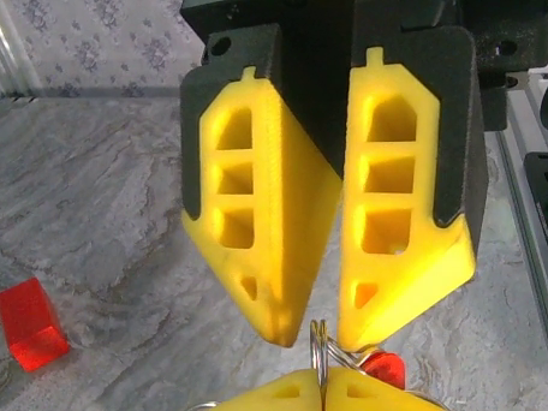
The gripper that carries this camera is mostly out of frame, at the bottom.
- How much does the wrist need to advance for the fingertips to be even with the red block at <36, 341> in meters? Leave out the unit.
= 0.178
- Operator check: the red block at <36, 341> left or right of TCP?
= left
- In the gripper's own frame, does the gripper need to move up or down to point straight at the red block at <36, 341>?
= down
